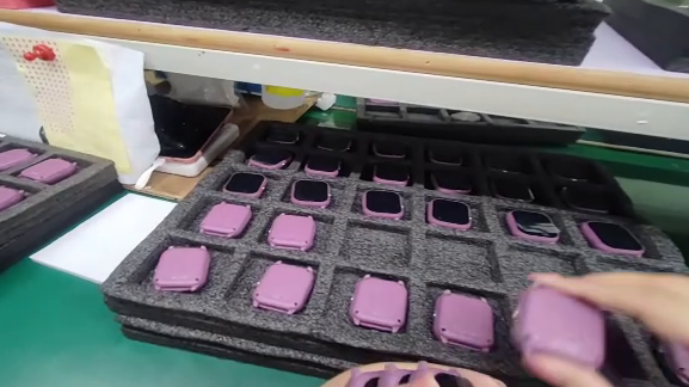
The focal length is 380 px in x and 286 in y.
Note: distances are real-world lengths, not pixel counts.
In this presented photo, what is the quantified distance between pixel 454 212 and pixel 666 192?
27.97 inches

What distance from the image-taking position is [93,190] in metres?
0.401

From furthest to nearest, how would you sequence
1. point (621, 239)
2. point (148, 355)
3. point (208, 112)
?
point (208, 112) > point (621, 239) > point (148, 355)

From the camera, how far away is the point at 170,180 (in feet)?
1.517

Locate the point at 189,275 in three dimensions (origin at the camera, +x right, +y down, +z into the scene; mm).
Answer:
(-113, 79, 268)

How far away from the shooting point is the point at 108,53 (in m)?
0.317

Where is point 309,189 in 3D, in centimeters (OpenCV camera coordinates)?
(-3.6, -0.5, 38.7)

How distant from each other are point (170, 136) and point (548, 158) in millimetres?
461

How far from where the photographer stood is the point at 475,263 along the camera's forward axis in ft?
1.108

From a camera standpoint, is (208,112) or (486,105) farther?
(208,112)

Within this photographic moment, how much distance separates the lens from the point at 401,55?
0.279 metres

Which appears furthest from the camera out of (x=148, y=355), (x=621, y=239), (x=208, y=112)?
(x=208, y=112)

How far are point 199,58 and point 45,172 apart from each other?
24.2cm

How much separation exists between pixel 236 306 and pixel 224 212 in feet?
0.407

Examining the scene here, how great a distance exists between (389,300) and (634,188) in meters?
0.836

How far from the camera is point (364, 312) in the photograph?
0.864ft

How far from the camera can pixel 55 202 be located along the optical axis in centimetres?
35.5

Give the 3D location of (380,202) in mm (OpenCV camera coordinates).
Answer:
(33, 11, 381)

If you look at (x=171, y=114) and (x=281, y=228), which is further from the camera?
(x=171, y=114)

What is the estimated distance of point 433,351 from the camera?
9.46 inches

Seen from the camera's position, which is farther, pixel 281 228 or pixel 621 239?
pixel 621 239

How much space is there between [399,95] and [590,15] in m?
0.127

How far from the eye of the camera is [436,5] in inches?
10.15
